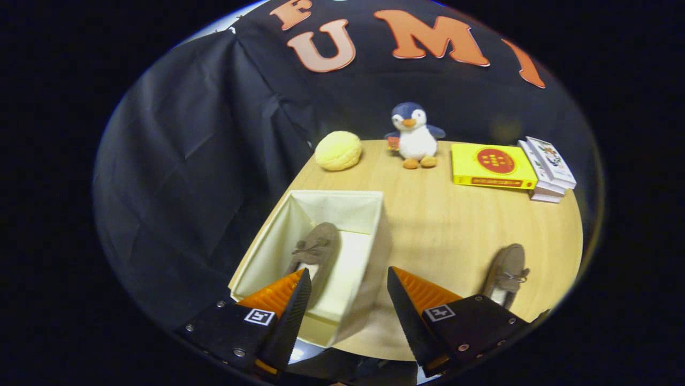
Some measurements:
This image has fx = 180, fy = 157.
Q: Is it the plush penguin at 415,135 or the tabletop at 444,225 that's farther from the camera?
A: The plush penguin.
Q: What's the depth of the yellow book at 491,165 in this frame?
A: 37 cm.
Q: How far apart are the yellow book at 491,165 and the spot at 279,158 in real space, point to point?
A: 94 cm.
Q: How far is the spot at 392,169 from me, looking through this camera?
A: 55 cm.
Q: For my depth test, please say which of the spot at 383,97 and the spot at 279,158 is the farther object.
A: The spot at 279,158.
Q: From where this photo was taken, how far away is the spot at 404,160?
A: 56 cm.
